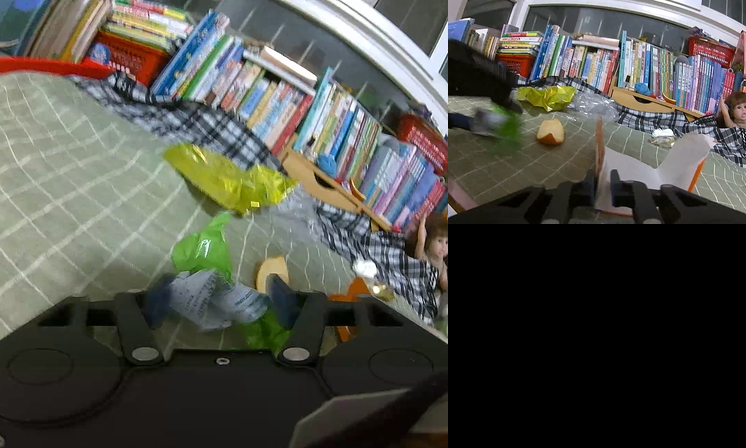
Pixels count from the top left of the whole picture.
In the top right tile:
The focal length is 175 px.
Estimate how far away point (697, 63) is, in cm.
58.1
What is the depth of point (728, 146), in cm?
45.3
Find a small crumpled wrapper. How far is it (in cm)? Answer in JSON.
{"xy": [662, 138], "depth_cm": 35.4}
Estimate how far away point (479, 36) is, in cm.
53.8
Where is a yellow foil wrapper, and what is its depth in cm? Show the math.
Location: (548, 97)
Endpoints: (546, 87), (547, 111)
Size in pixels = √((547 − 546)² + (111 − 87)²) = 24 px
True size ≈ 4.8 cm
Distance = focal length × true size / size in pixels = 175 × 4.8 / 24 = 35.0 cm
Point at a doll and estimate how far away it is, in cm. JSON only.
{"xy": [742, 115], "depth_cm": 44.5}
